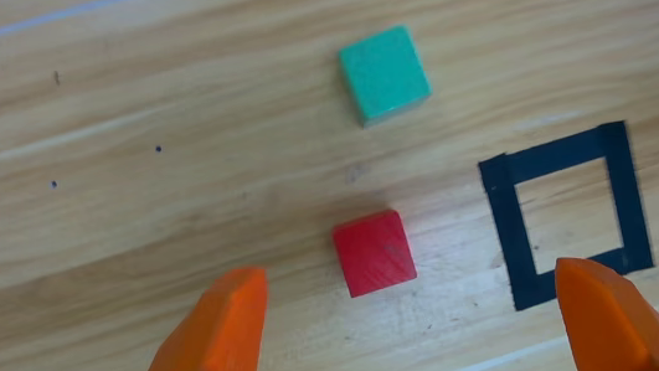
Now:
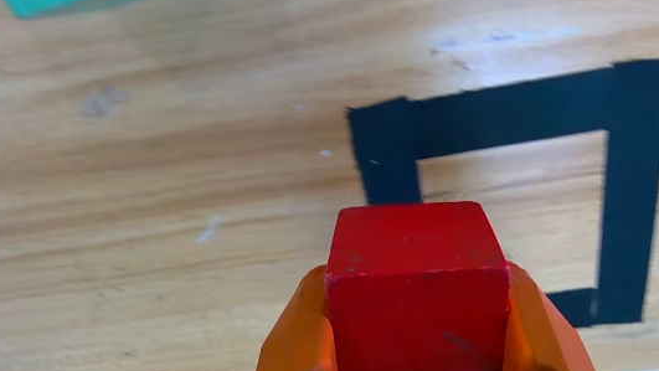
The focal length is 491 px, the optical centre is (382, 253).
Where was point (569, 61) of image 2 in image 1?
[577, 127]
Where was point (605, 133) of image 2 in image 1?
[603, 158]
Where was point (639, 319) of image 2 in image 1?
[653, 265]
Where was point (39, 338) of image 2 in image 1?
[291, 333]
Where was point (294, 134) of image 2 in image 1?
[452, 178]
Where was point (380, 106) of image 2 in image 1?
[493, 159]
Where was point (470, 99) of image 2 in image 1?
[535, 150]
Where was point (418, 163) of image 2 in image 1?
[515, 186]
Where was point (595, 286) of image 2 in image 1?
[622, 245]
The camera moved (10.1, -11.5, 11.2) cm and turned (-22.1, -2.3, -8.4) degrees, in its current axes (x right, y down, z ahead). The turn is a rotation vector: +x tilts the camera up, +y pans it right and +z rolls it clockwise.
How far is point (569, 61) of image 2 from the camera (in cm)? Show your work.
Same point in image 1: (577, 127)
Lens distortion: small
Without the rotation = (577, 127) rotated by (22.1, 2.3, 8.4) degrees = (676, -73)
Shift in y = -73 − 61 = -134 px
Pixels from centre = -73 − 253 = -326 px
Depth = (focal length × move down − pixels from centre × move ahead) ÷ shift = (491 × (-11.5) − (-326) × 11.2) ÷ (-134) = (-5646.5 − (-3651.2)) ÷ (-134) = -1995.3 ÷ (-134) = 14.9 cm
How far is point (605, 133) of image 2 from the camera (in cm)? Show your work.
Same point in image 1: (603, 158)
Lens distortion: small
Without the rotation = (603, 158) rotated by (22.1, 2.3, 8.4) degrees = (694, -26)
Shift in y = -26 − 133 = -159 px
Pixels from centre = -26 − 253 = -279 px
Depth = (focal length × move down − pixels from centre × move ahead) ÷ shift = (491 × (-11.5) − (-279) × 11.2) ÷ (-159) = (-5646.5 − (-3124.8)) ÷ (-159) = -2521.7 ÷ (-159) = 15.9 cm
